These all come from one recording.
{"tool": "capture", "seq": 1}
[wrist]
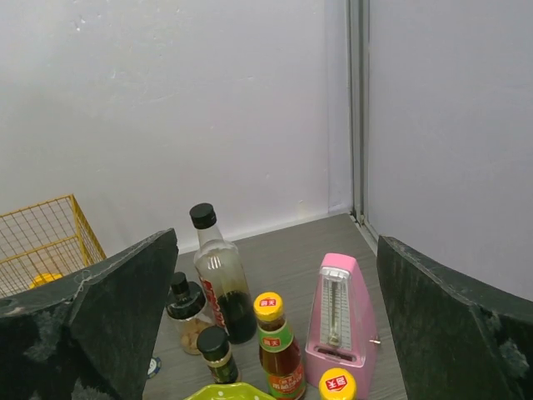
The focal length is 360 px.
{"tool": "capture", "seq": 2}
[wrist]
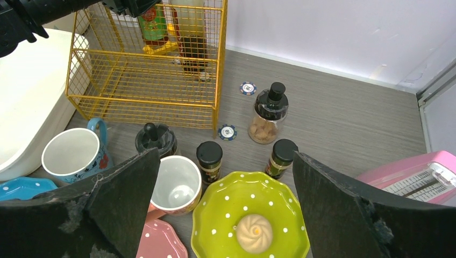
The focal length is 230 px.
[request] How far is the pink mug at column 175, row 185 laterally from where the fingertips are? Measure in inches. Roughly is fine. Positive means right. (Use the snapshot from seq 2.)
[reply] -4
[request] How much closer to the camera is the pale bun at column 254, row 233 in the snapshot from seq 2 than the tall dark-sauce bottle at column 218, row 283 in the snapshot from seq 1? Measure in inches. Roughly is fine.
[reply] 6
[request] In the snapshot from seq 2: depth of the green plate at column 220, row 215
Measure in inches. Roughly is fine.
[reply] 16
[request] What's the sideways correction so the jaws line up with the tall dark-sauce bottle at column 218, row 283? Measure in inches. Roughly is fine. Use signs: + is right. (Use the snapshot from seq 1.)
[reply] -3
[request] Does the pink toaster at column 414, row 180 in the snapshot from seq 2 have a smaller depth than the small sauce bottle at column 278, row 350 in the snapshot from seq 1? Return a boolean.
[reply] true
